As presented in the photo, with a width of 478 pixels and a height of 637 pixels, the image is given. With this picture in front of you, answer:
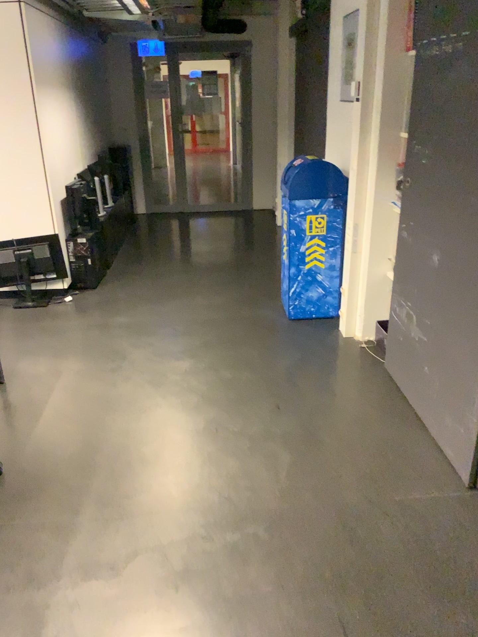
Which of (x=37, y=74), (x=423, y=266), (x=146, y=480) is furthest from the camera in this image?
(x=37, y=74)

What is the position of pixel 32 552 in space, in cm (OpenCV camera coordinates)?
(-72, 85, 186)

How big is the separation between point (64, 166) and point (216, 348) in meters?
2.16

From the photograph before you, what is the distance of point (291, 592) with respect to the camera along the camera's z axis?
5.54 ft

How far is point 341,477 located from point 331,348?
122cm

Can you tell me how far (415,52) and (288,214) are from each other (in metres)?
1.31

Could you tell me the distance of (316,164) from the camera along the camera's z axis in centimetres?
348

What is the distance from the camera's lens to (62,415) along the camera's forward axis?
2656mm

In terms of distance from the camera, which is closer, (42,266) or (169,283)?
(42,266)

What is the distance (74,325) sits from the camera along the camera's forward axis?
147 inches

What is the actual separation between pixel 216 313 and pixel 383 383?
141 centimetres

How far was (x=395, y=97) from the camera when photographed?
8.63 ft

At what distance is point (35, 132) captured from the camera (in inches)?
153

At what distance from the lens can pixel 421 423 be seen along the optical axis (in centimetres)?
253

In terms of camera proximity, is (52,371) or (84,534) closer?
(84,534)

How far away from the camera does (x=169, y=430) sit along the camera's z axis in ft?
8.30

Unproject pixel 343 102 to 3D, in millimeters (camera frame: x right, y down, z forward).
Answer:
(726, -1440, 3637)

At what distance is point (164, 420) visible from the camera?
103 inches

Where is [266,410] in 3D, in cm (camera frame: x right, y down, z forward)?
(14, 50, 267)

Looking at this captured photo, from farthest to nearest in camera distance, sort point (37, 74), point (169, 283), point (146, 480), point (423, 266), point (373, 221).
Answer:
point (169, 283) → point (37, 74) → point (373, 221) → point (423, 266) → point (146, 480)

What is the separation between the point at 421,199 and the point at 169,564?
184cm

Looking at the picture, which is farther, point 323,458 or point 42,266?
point 42,266

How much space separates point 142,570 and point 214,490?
0.45m
